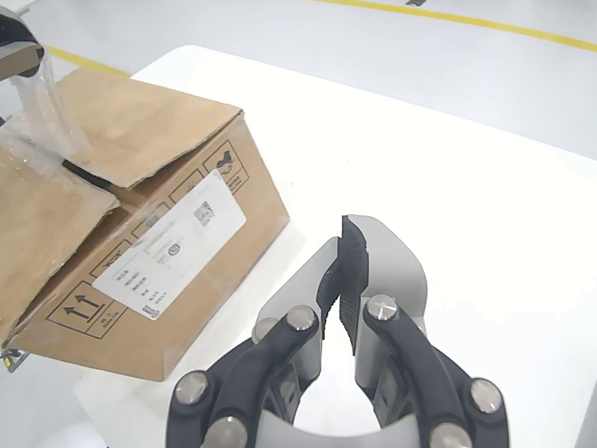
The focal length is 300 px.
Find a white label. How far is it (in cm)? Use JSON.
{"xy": [153, 271], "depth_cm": 25.1}
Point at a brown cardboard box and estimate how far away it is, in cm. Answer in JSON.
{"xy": [54, 251], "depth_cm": 20.6}
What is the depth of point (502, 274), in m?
0.323
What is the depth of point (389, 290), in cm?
10.1
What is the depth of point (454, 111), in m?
1.379
